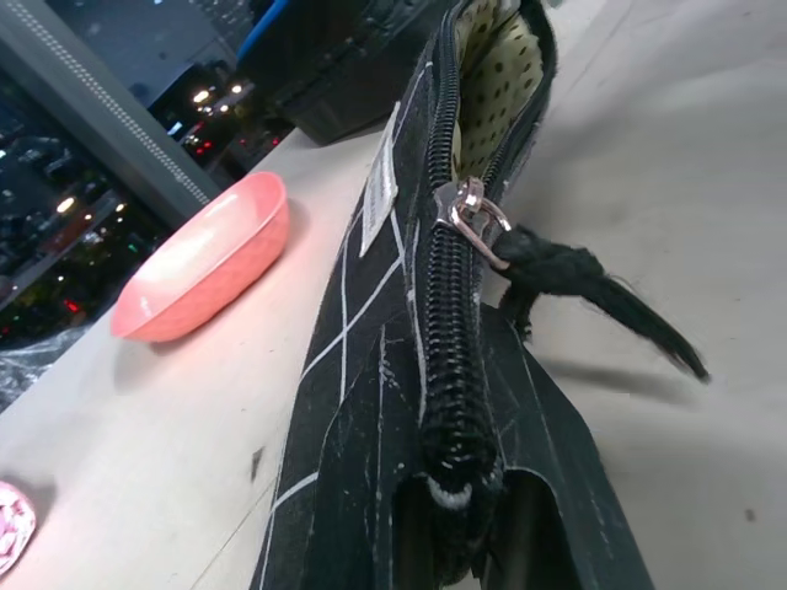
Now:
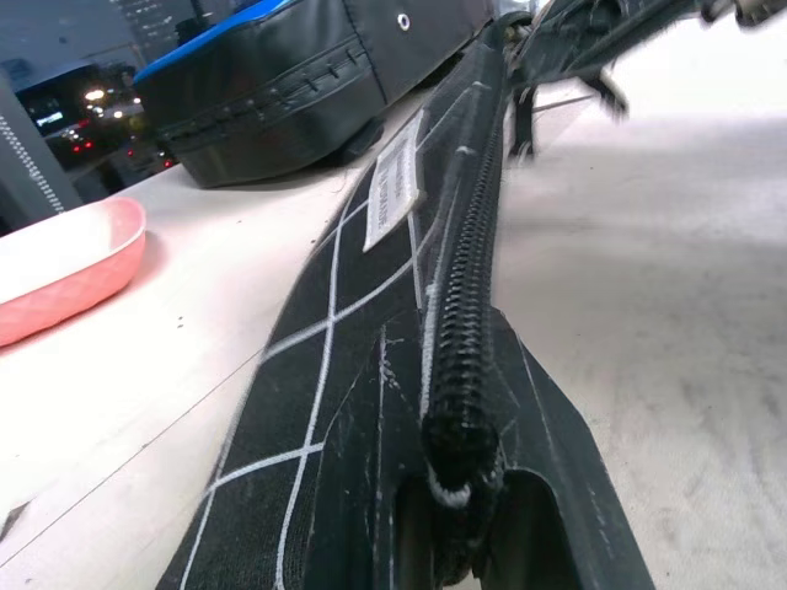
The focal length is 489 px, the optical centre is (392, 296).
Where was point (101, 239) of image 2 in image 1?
[250, 214]
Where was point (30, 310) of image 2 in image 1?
[214, 288]
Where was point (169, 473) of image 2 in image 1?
hidden
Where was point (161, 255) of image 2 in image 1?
[303, 217]
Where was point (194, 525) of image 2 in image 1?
hidden
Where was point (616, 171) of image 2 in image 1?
out of view
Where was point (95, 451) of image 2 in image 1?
hidden
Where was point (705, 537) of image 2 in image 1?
out of view
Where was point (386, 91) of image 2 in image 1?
out of view
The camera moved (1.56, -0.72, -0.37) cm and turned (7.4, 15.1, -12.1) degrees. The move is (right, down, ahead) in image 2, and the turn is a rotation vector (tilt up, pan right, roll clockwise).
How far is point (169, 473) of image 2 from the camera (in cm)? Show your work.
Match in image 1: hidden, so can't triangulate
Depth ~ 16.0 cm
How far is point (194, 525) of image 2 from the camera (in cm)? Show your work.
Match in image 1: hidden, so can't triangulate
Depth ~ 13.1 cm
